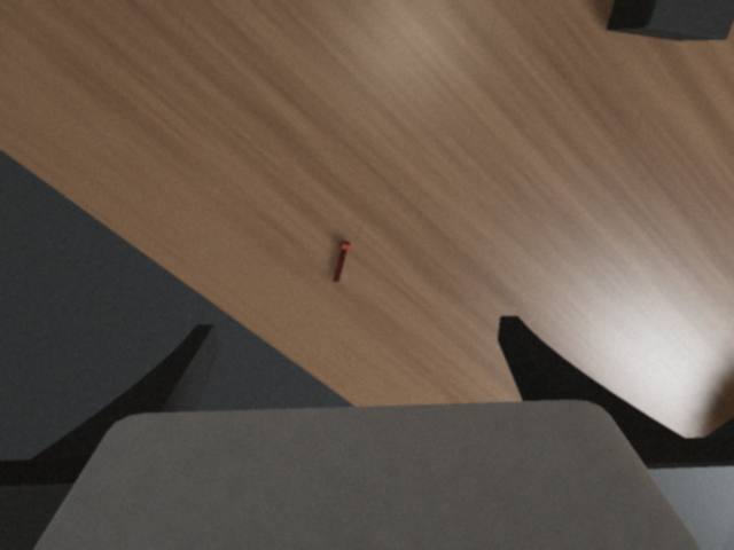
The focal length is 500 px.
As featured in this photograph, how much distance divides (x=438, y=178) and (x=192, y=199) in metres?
0.11

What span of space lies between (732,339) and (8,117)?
0.35 meters

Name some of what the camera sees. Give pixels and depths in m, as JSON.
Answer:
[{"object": "bolt", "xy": [341, 260], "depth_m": 0.228}]

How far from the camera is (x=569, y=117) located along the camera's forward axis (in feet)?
0.69

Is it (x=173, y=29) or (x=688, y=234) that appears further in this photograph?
(x=688, y=234)

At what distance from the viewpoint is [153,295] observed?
23.7 centimetres

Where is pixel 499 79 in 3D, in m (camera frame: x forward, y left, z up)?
(0.202, -0.053, 0.078)

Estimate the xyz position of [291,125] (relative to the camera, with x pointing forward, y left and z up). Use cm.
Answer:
(20.7, 3.1, 6.1)

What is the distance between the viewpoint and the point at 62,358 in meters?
0.25

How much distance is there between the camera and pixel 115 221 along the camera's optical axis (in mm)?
221

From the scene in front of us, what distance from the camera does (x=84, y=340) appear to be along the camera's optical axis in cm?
24.5

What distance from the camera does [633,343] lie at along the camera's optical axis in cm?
25.6

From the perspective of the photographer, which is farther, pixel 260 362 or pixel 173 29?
pixel 260 362

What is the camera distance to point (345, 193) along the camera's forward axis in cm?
21.9

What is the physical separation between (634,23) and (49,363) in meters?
0.29

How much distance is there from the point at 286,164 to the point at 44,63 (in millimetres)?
98

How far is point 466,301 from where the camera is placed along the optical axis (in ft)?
0.80

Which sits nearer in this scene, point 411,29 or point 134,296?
point 411,29
